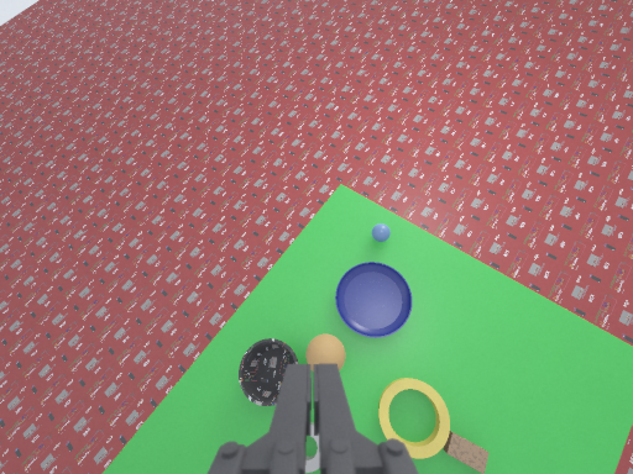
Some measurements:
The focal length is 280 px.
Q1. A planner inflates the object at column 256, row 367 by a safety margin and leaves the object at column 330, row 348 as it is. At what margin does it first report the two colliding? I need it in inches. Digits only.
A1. 0.6

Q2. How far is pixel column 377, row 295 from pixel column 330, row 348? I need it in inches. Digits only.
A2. 5.6

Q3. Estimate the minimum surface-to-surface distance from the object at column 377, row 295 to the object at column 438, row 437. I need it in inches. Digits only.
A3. 2.7

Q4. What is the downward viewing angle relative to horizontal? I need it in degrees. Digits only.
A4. 65

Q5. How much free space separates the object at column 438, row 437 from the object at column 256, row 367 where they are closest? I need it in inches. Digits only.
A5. 5.3

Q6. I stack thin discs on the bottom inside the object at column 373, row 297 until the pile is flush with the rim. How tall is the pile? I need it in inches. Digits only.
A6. 0.6

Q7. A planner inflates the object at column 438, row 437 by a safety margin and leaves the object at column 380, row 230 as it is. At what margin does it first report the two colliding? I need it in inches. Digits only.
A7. 9.6

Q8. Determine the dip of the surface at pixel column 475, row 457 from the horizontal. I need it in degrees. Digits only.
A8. 0

